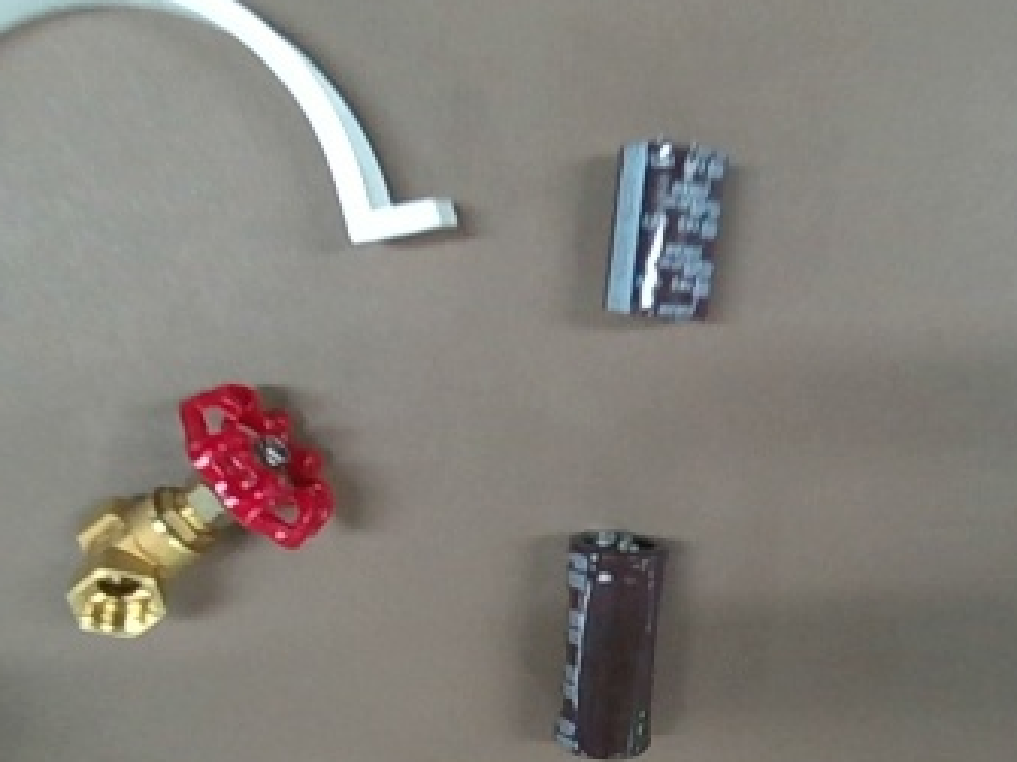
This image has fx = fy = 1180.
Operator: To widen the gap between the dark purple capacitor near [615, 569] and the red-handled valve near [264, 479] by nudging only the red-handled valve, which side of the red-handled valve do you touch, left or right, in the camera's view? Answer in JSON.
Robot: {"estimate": "right"}
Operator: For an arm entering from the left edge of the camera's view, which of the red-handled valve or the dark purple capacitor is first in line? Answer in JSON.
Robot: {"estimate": "the red-handled valve"}
